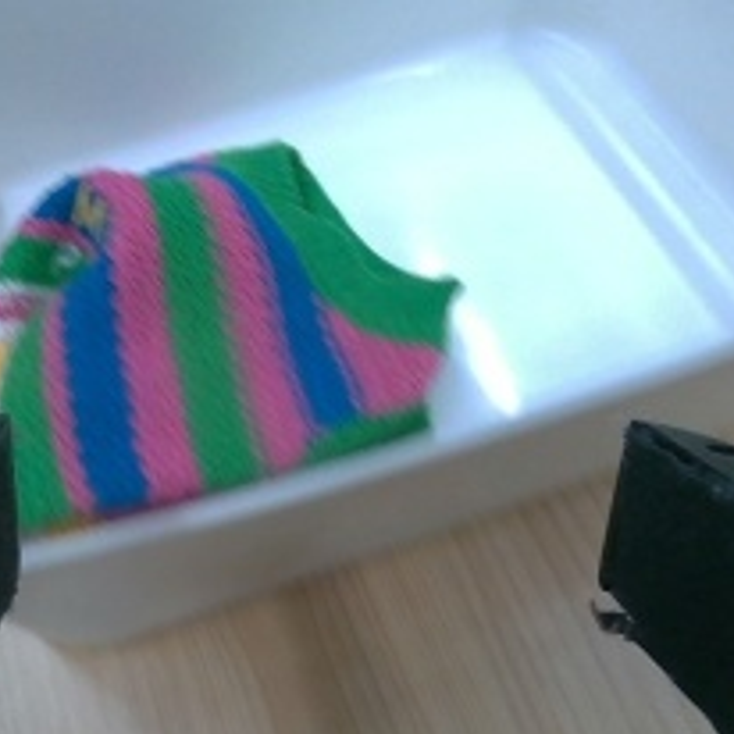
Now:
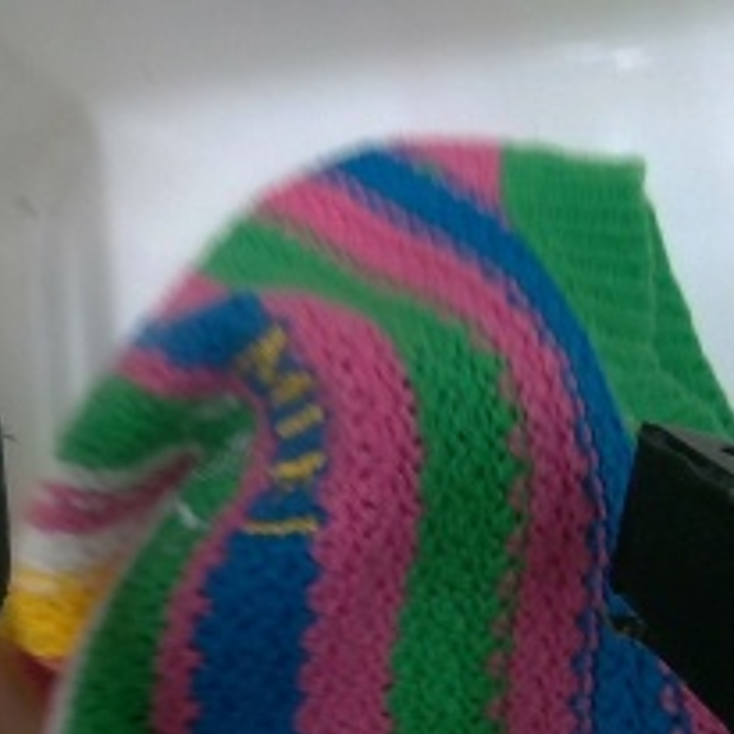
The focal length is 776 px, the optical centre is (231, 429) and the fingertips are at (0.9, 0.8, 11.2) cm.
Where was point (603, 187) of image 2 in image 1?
[264, 151]
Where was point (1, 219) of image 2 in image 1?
out of view
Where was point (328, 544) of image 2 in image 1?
[119, 276]
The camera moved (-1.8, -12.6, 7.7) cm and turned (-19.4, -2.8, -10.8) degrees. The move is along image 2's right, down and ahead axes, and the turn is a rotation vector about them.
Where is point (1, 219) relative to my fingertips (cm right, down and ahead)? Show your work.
Match in image 1: out of view, so can't triangulate
Depth by eye ≈ 15.5 cm
Right of the camera = (x - centre x) × depth / focal length = (1 - 231) × 15.5 / 776 = -4.6 cm
Down from the camera = (y - centre y) × depth / focal length = (219 - 429) × 15.5 / 776 = -4.2 cm
From the fingertips = (right, down, depth) - fingertips = (-4.6, -4.2, 15.5) - (0.9, 0.8, 11.2) = (-5.5, -5.0, 4.3) cm
Would the fingertips close on that exact spot? no
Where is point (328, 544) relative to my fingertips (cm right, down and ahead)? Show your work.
Match in image 1: (119, 276)
Lens distortion: small
With the camera's turn undone = (119, 276) rotated by (19.4, 2.8, 10.8) degrees = (206, -44)
Disparity in y = -44 - 544 = -588 px
Pixels from centre = -44 - 429 = -473 px
Depth = (focal length × move down - pixels from centre × move ahead) / disparity = (776 × (-12.6) - (-473) × 7.7) / (-588) = (-9777.6 - (-3642.1)) / (-588) = -6135.5 / (-588) = 10.4 cm
Right of the camera = (x - centre x) × depth / focal length = (328 - 231) × 10.4 / 776 = 1.3 cm
Down from the camera = (y - centre y) × depth / focal length = (544 - 429) × 10.4 / 776 = 1.5 cm
From the fingertips = (right, down, depth) - fingertips = (1.3, 1.5, 10.4) - (0.9, 0.8, 11.2) = (0.4, 0.7, -0.8) cm
Would the fingertips close on that exact spot? yes
